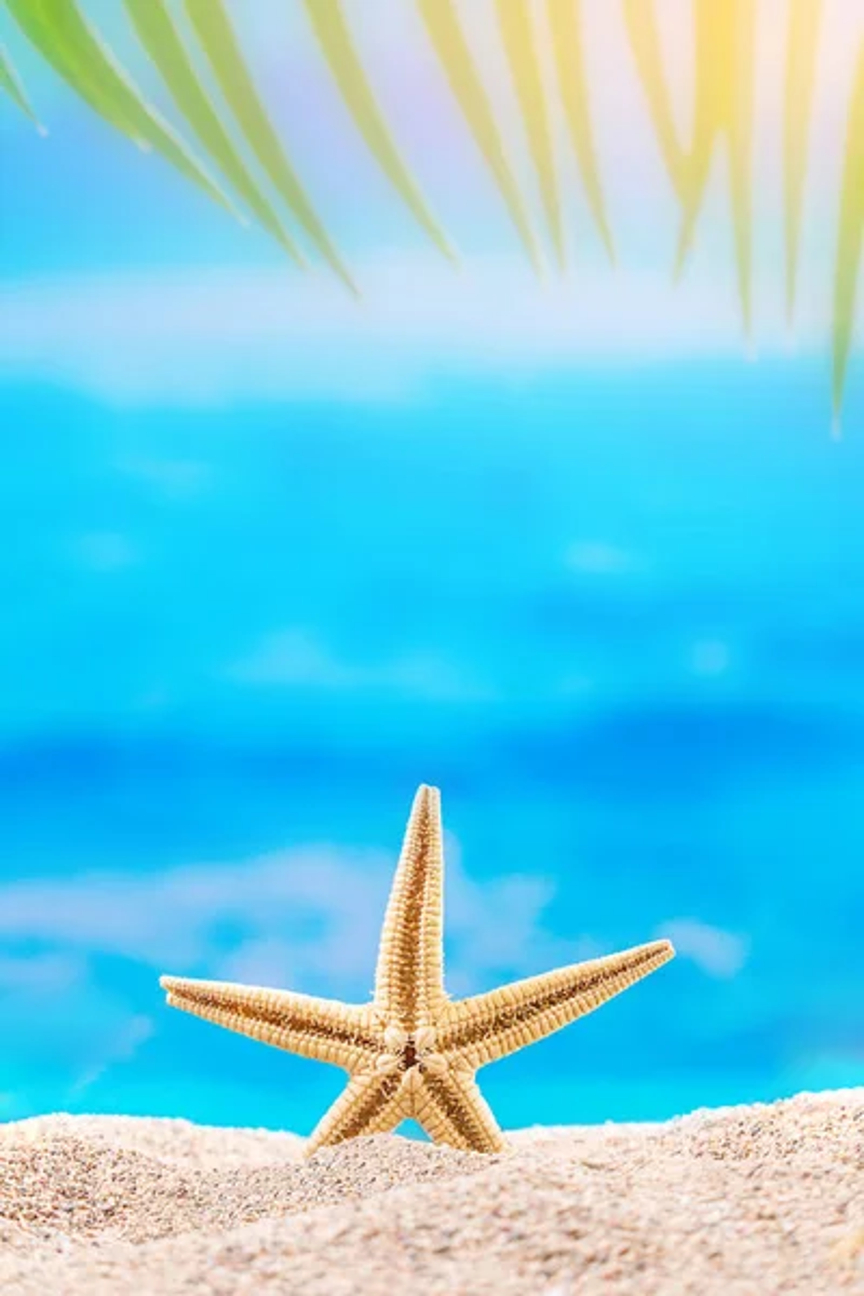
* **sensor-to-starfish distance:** 38.7 cm
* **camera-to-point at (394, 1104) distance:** 38.7 cm
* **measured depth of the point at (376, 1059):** 38.7 cm
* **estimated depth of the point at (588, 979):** 38.5 cm
